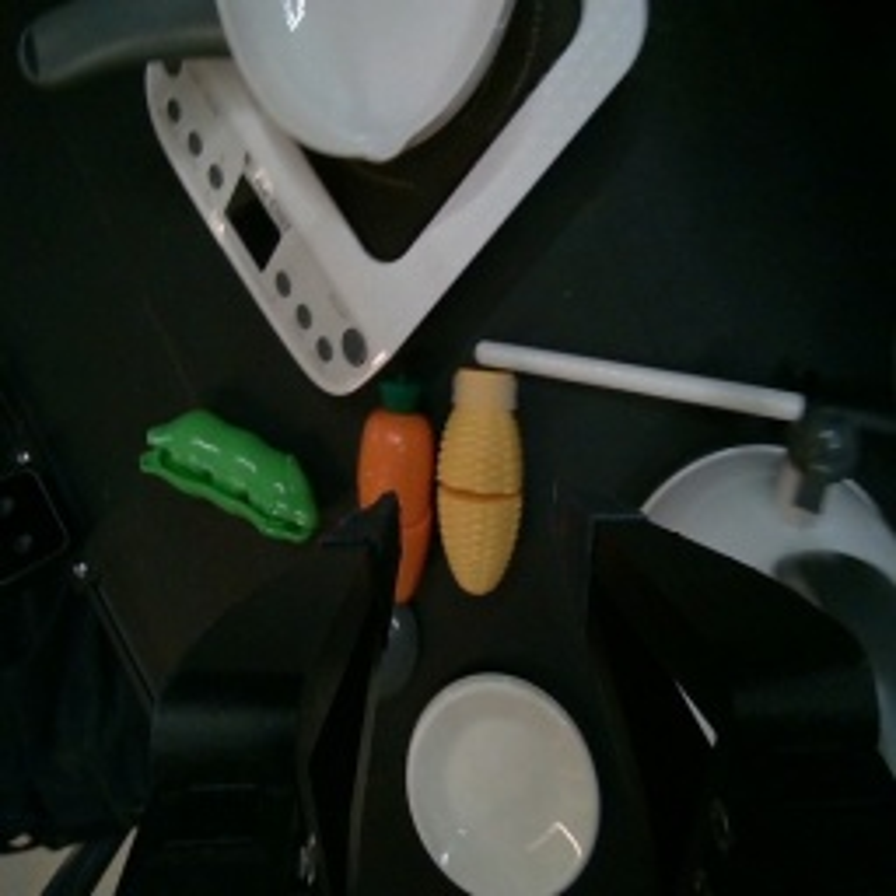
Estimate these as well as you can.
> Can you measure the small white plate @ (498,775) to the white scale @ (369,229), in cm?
Approx. 22.9 centimeters.
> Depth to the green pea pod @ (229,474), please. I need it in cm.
Approx. 29.1 centimeters.
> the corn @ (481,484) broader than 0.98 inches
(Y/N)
Y.
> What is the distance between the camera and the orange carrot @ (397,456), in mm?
Approx. 259 millimeters.
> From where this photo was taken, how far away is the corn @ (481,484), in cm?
Approx. 25.2 centimeters.
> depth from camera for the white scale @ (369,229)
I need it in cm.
Approx. 26.7 centimeters.
